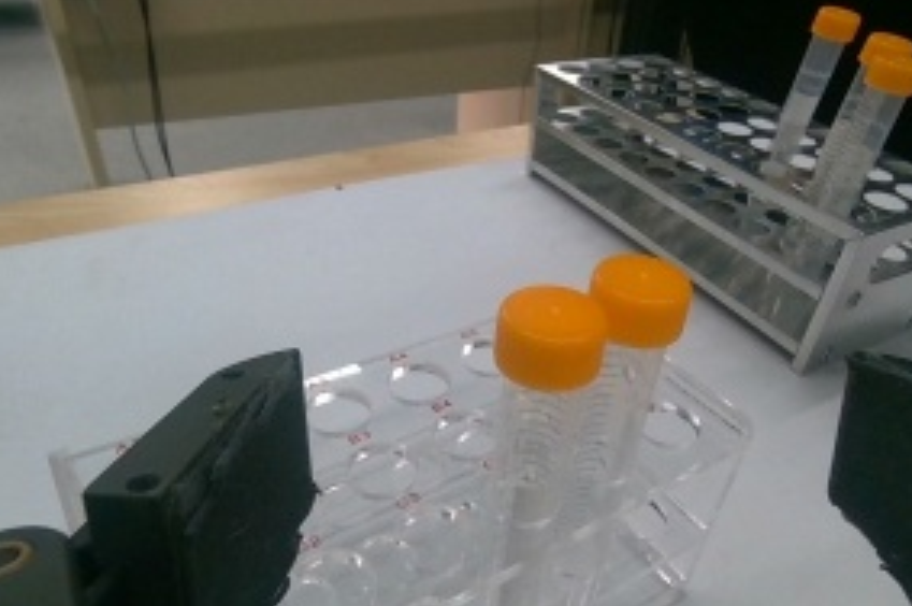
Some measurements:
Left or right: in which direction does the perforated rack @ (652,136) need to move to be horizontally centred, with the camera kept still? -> Left.
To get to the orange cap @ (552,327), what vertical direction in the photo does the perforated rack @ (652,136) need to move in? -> Down.
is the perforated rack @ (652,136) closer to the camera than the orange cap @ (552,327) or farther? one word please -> Farther.
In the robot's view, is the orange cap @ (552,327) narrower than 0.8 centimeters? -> No.
